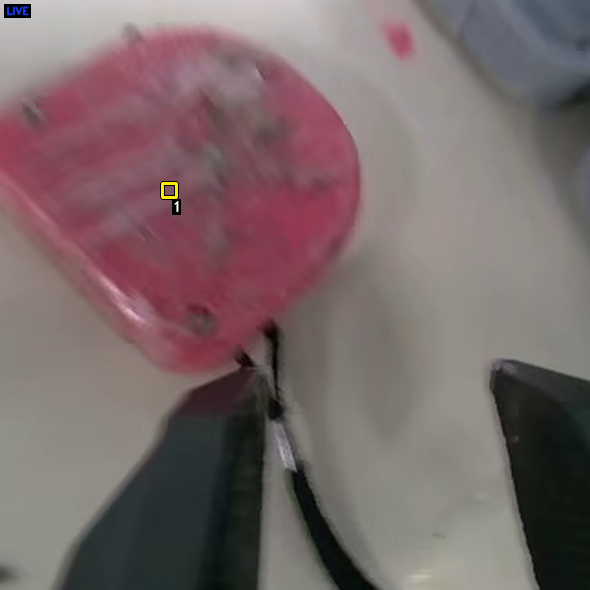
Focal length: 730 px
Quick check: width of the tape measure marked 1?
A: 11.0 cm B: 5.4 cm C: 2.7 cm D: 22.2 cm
B: 5.4 cm
